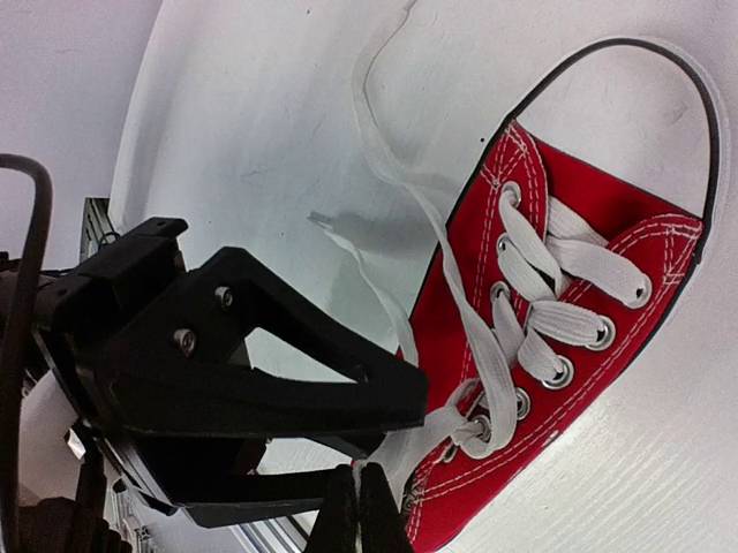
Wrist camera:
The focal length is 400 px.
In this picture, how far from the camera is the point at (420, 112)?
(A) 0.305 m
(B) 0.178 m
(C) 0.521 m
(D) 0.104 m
B
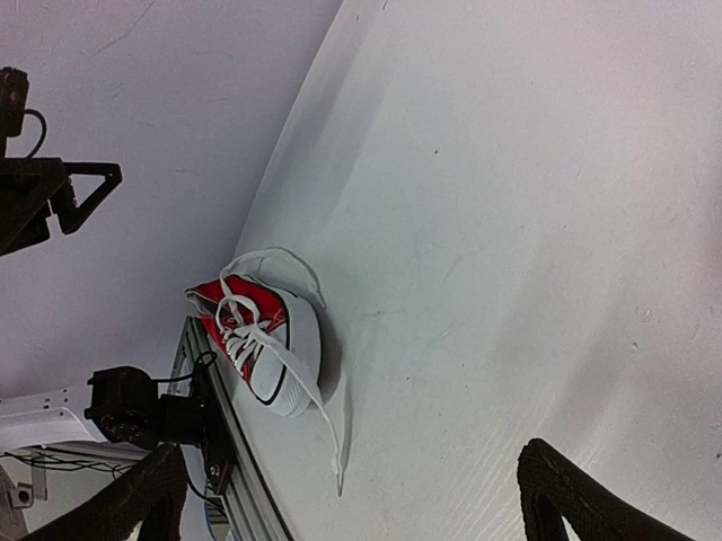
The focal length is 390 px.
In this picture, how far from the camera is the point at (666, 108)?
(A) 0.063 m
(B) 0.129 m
B
